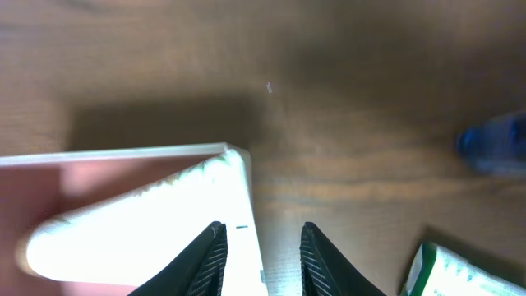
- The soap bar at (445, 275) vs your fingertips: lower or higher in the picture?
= lower
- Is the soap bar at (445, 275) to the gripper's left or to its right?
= right
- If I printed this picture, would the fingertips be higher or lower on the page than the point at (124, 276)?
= higher
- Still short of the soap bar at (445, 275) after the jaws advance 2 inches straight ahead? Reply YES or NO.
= YES
